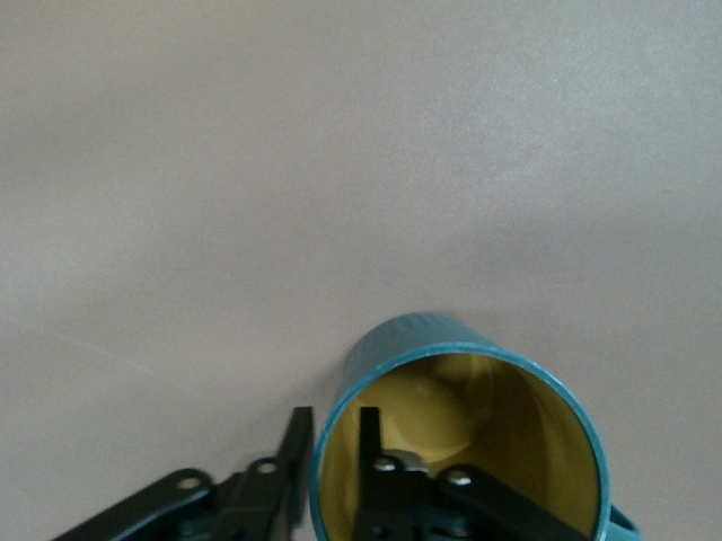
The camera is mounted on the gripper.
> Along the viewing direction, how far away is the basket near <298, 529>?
I can't tell, because I don't see any basket.
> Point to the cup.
<457, 441>
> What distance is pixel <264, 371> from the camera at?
21.5 centimeters.
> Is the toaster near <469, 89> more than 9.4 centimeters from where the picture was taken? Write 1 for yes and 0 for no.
I can't answer that: there isn't a toaster in the photo.
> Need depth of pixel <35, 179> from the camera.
21.7 centimeters.
